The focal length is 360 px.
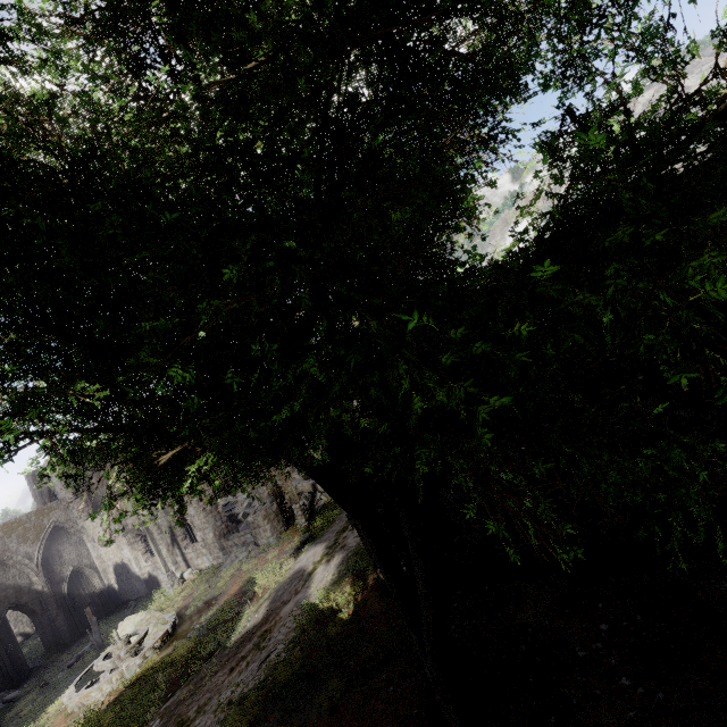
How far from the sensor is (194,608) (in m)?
17.2

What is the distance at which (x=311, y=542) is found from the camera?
17.5 meters

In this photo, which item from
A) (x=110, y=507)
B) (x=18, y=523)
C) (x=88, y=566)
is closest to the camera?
(x=110, y=507)

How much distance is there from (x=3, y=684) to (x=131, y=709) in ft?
67.9

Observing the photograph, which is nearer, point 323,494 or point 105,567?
point 323,494

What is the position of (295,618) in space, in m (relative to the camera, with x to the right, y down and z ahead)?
(-2.10, 7.94, 11.32)

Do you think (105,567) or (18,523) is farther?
(105,567)

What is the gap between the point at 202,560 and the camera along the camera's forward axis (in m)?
24.0

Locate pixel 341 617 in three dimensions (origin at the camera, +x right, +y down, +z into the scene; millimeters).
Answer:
(-647, 7421, 10625)

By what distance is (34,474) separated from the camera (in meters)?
32.4

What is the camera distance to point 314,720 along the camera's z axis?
7.77 metres

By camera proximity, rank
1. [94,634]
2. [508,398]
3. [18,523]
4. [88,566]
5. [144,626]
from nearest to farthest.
[508,398], [144,626], [94,634], [18,523], [88,566]

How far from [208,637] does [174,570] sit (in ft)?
45.8

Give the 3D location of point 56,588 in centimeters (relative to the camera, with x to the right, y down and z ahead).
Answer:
(-2288, 1679, 2706)

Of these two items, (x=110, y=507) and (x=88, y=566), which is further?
(x=88, y=566)

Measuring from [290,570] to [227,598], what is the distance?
3.45 m

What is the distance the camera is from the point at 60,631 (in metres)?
26.1

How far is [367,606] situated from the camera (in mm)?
10680

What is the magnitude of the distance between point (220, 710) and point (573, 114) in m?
13.8

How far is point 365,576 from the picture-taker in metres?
12.3

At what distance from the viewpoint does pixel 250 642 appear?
1185cm

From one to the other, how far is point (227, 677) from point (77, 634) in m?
26.0

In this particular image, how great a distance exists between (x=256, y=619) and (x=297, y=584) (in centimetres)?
174
